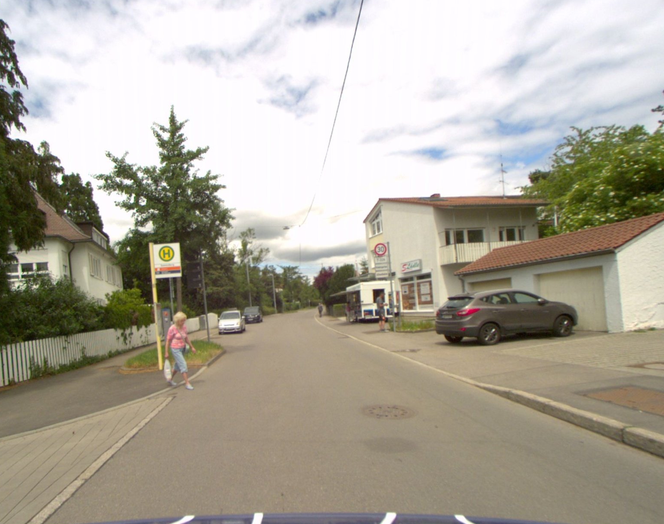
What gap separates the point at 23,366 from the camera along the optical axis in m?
8.74

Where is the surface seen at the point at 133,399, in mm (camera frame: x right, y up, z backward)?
(-4040, -2748, -7085)

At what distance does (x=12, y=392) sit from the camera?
807 cm

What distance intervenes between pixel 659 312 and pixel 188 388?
552 inches

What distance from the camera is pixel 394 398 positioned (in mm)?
7264

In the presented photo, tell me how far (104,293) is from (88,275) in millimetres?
3800

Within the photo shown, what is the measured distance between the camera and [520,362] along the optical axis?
32.9 feet

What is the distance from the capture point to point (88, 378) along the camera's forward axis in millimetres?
9681

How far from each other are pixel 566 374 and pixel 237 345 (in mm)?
13551

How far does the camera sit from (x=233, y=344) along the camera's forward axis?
18.3m

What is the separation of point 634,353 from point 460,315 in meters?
3.95

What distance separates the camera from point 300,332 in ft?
83.7

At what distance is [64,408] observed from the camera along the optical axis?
6.52 m

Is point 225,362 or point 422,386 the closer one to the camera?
point 422,386

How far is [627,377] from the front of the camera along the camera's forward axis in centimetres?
754

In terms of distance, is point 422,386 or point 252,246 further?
point 252,246

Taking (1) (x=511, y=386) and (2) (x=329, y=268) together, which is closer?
(1) (x=511, y=386)

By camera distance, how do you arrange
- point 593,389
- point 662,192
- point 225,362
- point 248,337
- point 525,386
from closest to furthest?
1. point 593,389
2. point 525,386
3. point 225,362
4. point 662,192
5. point 248,337

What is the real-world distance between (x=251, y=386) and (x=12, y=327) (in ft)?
22.0

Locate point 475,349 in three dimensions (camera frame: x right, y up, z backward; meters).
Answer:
(4.33, -2.83, -13.10)

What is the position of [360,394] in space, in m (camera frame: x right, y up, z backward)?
(0.50, -2.59, -7.61)

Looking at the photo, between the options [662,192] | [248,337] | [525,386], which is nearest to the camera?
[525,386]

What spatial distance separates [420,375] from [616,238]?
29.3 ft
